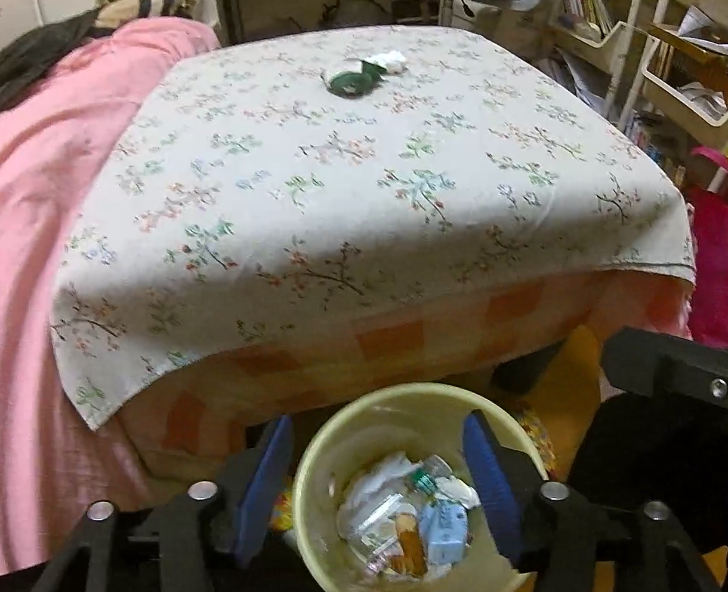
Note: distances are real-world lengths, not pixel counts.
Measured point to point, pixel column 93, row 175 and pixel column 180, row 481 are 30.1 cm apart.
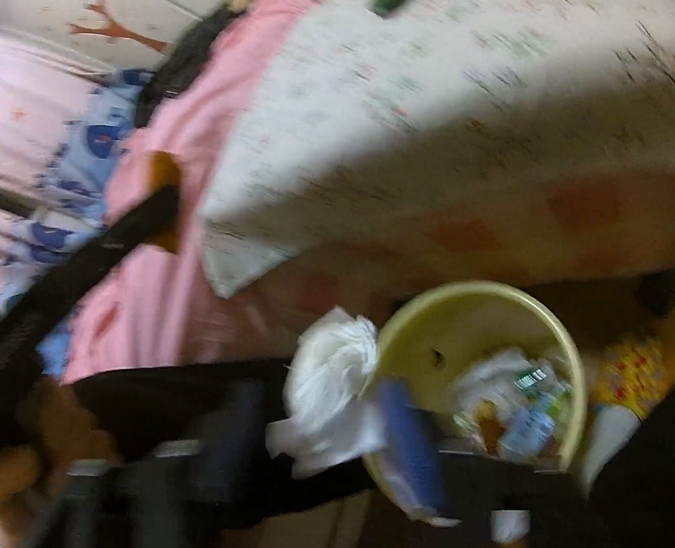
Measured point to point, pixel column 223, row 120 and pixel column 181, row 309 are 26.9 cm apart.
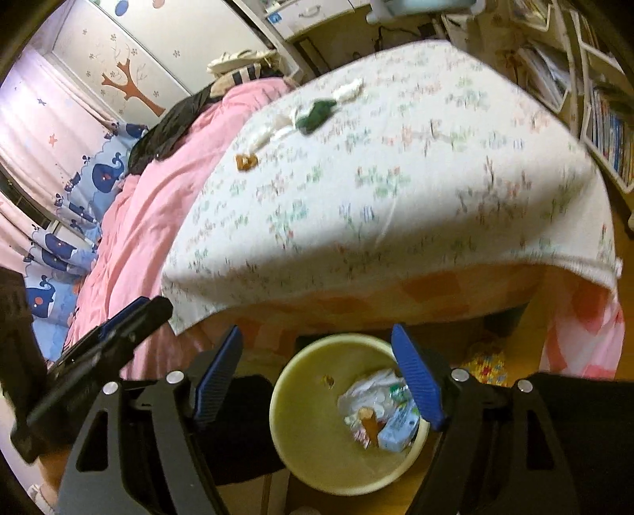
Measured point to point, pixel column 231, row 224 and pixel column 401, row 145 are 18.9 cm apart.
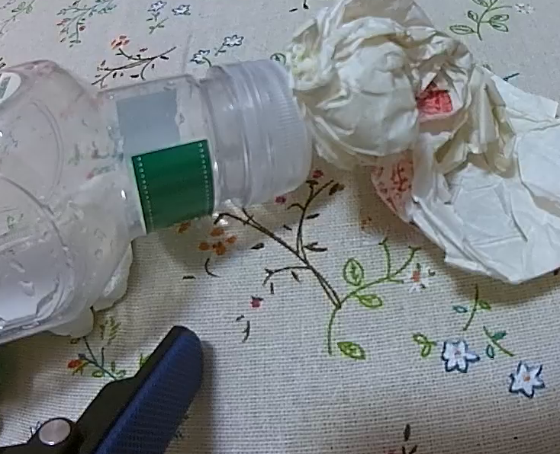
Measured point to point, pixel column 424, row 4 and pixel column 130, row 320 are 16.7 cm apart.
